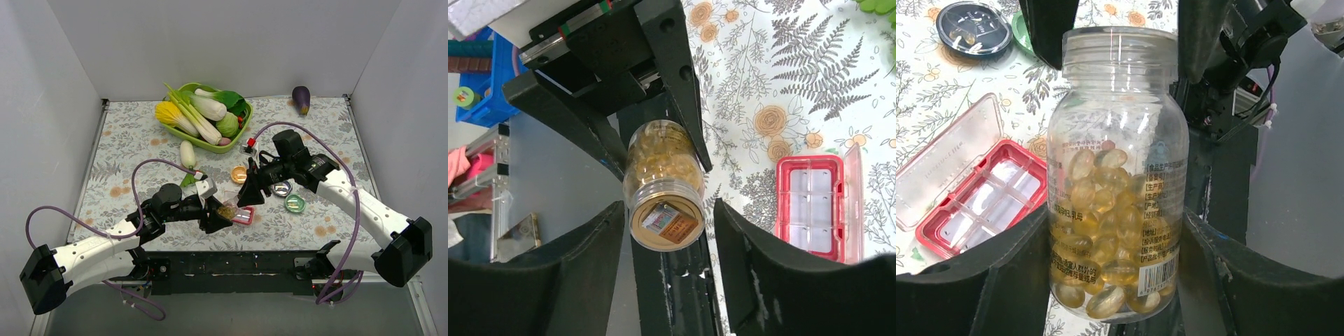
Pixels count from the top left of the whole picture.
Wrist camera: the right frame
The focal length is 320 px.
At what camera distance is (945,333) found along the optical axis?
5.6 centimetres

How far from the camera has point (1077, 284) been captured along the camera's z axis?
10.5 cm

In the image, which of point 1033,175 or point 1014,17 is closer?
point 1033,175

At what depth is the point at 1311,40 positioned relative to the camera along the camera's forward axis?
1.978 ft

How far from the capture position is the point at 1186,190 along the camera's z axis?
0.365m

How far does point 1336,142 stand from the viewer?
1.625ft

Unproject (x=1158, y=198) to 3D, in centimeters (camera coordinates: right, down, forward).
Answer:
(1.2, 1.0, 10.1)

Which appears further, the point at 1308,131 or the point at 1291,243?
the point at 1308,131

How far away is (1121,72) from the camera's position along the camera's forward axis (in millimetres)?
95

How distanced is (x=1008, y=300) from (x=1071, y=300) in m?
0.031

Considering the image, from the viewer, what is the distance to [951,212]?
26.4cm

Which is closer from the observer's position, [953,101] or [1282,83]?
[953,101]

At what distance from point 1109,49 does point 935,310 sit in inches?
2.98

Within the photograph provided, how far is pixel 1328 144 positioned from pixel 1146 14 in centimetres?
33.7

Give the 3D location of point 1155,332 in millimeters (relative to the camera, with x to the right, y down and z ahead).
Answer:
(32, 149, 288)

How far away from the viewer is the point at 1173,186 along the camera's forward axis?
0.343ft

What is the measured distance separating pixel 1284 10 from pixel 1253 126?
6.62 inches
